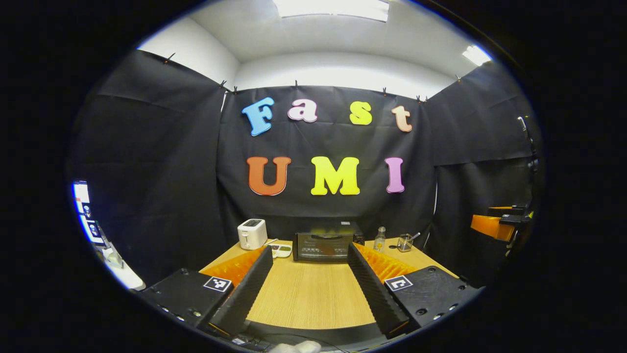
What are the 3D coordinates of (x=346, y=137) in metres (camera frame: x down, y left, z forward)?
(-0.344, -0.240, 1.042)

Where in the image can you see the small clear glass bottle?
(380, 239)

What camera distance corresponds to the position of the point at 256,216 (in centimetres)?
98.3

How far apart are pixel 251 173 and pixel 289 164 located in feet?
0.87

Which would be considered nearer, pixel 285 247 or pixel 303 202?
pixel 285 247

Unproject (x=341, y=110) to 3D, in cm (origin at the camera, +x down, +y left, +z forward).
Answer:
(-58.9, -21.3, 103.9)

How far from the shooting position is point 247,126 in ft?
3.36

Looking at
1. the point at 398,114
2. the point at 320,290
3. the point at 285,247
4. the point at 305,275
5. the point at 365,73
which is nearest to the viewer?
the point at 320,290

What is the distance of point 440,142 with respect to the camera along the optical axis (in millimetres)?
859

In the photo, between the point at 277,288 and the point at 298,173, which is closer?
the point at 277,288

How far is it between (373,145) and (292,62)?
1380 mm

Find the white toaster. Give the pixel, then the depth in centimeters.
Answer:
(252, 234), 72.8 centimeters

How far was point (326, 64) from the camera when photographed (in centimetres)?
119.1

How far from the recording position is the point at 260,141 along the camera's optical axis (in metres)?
1.02

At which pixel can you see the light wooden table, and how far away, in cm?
(308,293), 41.9 cm

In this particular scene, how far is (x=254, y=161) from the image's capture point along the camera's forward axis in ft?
3.30

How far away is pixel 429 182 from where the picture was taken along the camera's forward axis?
37.79 inches

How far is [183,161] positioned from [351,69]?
1673 mm

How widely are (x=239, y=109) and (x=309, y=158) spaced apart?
721mm

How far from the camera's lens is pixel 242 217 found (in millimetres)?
989

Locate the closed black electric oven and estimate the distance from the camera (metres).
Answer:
(323, 245), 0.649 metres
